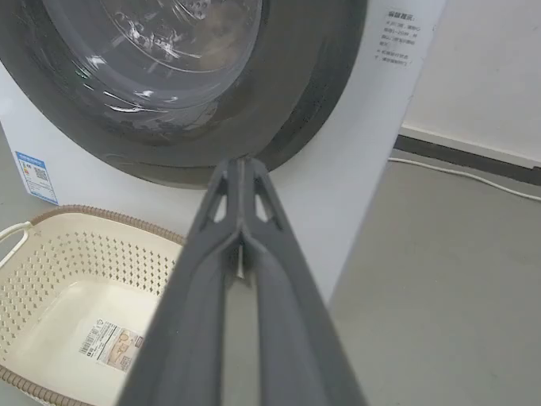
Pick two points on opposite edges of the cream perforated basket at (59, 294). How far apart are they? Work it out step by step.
Actual span ≈ 25.0 cm
Edge pixels: (20, 390), (95, 208)
Span in the image = √((95 − 20)² + (390 − 208)²) = 197 px
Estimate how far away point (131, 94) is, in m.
0.515
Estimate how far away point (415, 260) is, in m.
0.732
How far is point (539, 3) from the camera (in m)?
0.715
